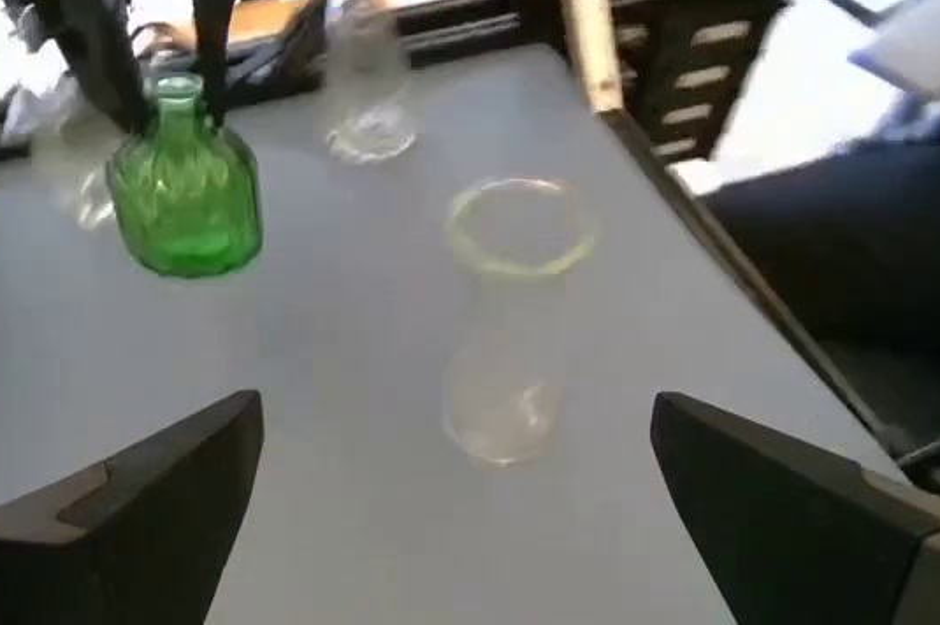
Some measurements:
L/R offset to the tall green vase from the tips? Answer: Left 10.2 cm
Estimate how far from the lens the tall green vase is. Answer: Approximately 23.8 cm
